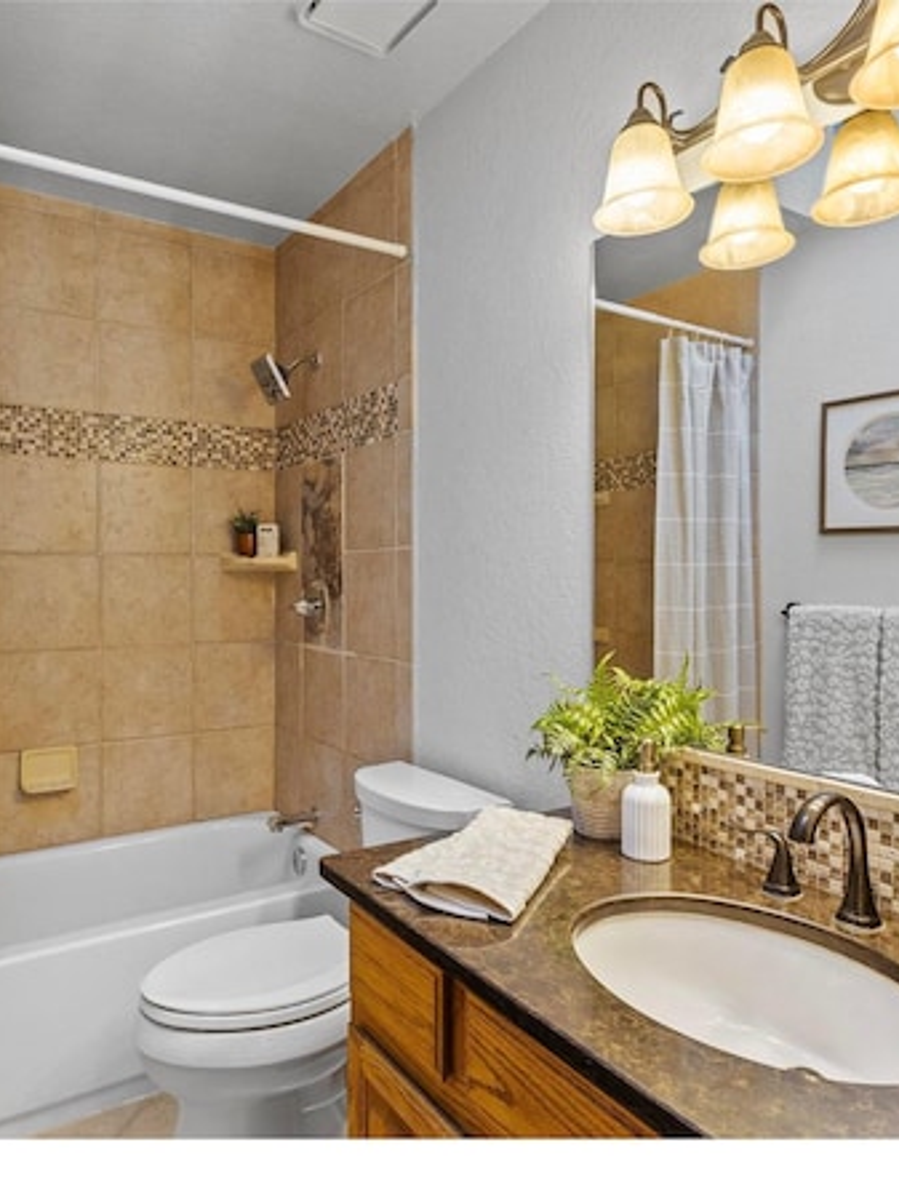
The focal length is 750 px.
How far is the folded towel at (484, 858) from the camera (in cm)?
104.2
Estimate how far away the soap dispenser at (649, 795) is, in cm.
112.0
